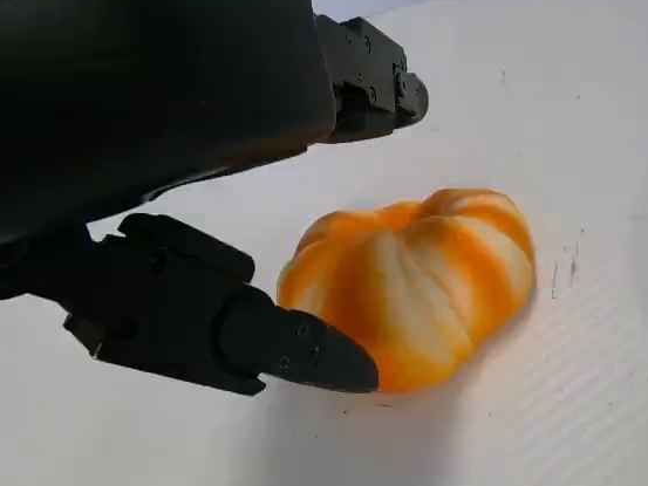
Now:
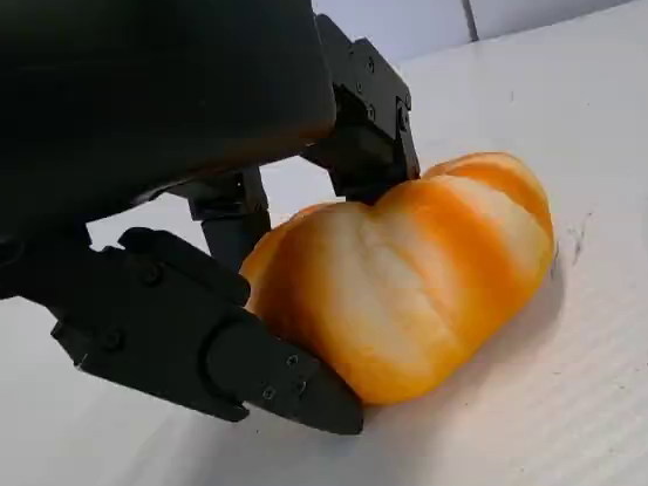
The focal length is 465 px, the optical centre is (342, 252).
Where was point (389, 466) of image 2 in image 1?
[433, 469]
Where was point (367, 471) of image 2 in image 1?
[415, 473]
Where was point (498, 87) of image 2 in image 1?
[489, 61]
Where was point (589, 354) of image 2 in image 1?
[584, 373]
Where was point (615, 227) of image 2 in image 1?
[604, 246]
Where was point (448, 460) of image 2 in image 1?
[479, 464]
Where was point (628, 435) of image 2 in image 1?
[614, 445]
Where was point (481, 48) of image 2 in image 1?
[467, 3]
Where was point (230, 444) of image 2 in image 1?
[294, 449]
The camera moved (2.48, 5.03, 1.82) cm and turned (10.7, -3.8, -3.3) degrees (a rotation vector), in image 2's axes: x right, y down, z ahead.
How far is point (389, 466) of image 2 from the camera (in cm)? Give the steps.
In image 1: (433, 469)
Lens distortion: small
Without the rotation = (433, 469) rotated by (-10.7, 3.8, 3.3) degrees = (461, 598)
Parallax in y = 598 - 466 = 132 px
Pixels from centre = 598 - 252 = 346 px
Depth = (focal length * move down - pixels from centre * move ahead) / parallax = (465 * 5.03 - 346 * 1.82) / 132 = (2338.95 - 629.72) / 132 = 1709.23 / 132 = 12.9 cm
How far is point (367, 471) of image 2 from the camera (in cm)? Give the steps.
In image 1: (415, 473)
Lens distortion: small
Without the rotation = (415, 473) rotated by (-10.7, 3.8, 3.3) degrees = (440, 601)
Parallax in y = 601 - 471 = 130 px
Pixels from centre = 601 - 252 = 349 px
Depth = (focal length * move down - pixels from centre * move ahead) / parallax = (465 * 5.03 - 349 * 1.82) / 130 = (2338.95 - 635.18) / 130 = 1703.77 / 130 = 13.1 cm
